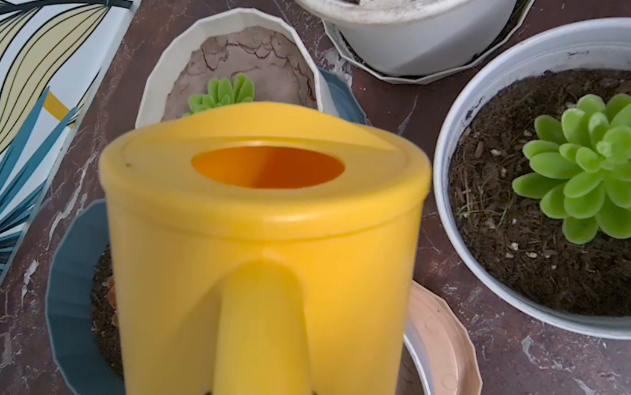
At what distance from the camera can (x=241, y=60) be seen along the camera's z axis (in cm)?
27.5

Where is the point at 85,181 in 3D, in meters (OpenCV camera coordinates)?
(-0.274, -0.017, 0.446)

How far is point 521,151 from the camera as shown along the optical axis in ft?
0.77

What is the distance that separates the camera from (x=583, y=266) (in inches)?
8.71

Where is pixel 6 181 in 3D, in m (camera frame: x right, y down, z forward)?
(-0.382, -0.018, 0.449)

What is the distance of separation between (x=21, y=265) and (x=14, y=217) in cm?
6.1

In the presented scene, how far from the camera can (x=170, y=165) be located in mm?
98

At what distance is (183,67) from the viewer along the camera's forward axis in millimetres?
280

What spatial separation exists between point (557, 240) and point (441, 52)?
13.2 cm

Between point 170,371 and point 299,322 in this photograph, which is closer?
point 299,322

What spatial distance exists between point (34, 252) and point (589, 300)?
1.773 feet

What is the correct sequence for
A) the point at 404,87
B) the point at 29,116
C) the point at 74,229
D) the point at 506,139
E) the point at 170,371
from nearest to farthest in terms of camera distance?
the point at 170,371, the point at 506,139, the point at 74,229, the point at 404,87, the point at 29,116

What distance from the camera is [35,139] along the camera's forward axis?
45.3 cm

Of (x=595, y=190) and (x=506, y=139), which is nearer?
(x=595, y=190)

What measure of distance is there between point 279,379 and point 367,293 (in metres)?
0.04

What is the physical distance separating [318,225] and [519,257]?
181 millimetres

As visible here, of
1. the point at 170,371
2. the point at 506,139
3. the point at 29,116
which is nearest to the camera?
the point at 170,371

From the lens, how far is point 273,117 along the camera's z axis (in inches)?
5.27

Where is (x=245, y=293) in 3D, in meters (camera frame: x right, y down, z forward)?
(-0.014, 0.017, 0.075)

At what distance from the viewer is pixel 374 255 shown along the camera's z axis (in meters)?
0.10

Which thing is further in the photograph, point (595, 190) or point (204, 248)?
point (595, 190)

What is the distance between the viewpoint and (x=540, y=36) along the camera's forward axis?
0.675 feet

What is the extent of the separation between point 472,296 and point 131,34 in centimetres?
43.1
